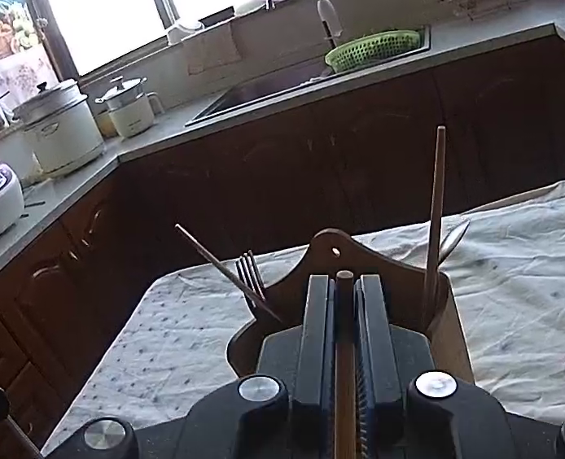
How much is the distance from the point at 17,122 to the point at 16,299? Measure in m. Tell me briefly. Roughly 0.87 m.
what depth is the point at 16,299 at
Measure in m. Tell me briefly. I'd say 1.13 m.
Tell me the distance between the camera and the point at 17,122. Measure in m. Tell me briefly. It's about 1.69 m away.
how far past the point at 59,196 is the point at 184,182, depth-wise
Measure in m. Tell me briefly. 0.23 m more distance.
